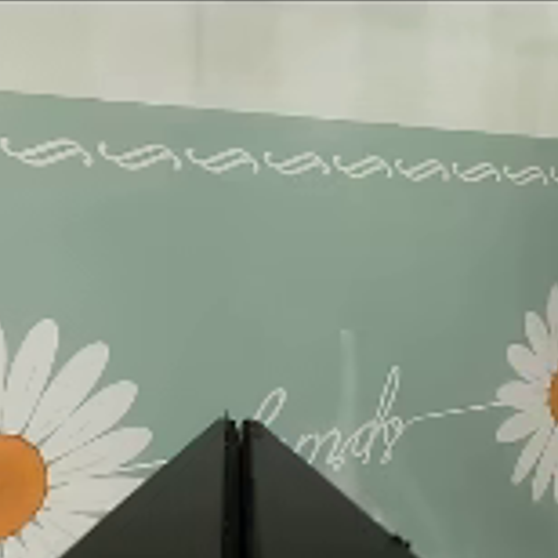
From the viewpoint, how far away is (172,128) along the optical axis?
0.32 metres

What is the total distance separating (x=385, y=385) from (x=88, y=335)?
145 mm

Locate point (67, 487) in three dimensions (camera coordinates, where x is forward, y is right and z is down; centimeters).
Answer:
(30.4, -7.5, 7.4)

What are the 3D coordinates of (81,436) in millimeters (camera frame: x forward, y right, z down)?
(306, -70, 56)

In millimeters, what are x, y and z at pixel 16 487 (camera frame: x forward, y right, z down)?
(293, -90, 71)

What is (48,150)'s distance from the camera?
290 millimetres

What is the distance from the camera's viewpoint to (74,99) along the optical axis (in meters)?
0.29

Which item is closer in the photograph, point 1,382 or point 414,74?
point 1,382

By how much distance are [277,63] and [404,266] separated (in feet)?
0.35

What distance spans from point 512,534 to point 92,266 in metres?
0.27

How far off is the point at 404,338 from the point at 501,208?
0.08 meters

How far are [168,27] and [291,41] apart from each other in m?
0.05

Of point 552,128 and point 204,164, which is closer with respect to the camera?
point 204,164

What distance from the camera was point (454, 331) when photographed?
410 mm

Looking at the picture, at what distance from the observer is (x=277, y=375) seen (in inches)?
13.90

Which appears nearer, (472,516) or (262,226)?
(262,226)

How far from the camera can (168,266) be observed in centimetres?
32.0

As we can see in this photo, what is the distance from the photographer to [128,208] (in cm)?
30.9

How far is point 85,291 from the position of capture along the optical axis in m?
0.30

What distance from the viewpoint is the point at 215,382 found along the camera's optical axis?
33.6 centimetres

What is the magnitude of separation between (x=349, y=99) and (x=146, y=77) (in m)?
0.09
